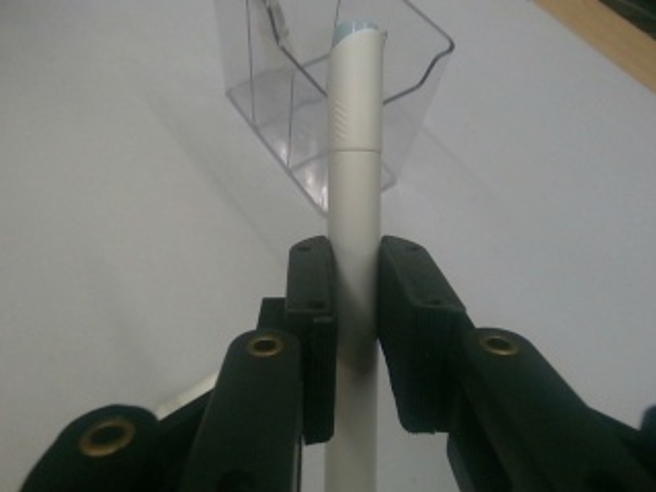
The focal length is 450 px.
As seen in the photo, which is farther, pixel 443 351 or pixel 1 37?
pixel 1 37

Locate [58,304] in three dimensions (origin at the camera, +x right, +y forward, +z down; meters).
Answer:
(-0.140, 0.224, 0.030)

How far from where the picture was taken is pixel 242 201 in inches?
10.59

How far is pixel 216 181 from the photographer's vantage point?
273 millimetres

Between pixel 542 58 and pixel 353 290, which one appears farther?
pixel 542 58

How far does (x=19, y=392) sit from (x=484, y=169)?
298 millimetres

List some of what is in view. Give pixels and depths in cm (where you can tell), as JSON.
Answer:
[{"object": "clear divided container", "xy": [288, 111]}, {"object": "white pen-like stick", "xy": [355, 175], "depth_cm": 8.5}]

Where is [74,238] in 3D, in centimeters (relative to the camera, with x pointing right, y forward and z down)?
(-14.2, 24.2, -0.4)

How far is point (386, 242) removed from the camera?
9.2cm

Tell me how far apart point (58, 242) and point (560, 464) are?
26.1 centimetres

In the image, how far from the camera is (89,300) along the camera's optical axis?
22.7 centimetres

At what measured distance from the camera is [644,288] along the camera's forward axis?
27.8cm

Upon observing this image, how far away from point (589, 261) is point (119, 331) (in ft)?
0.905

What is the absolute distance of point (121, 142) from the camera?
278 mm

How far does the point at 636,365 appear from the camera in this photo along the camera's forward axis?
0.253 metres

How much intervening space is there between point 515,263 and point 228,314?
172mm

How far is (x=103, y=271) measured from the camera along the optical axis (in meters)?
0.236
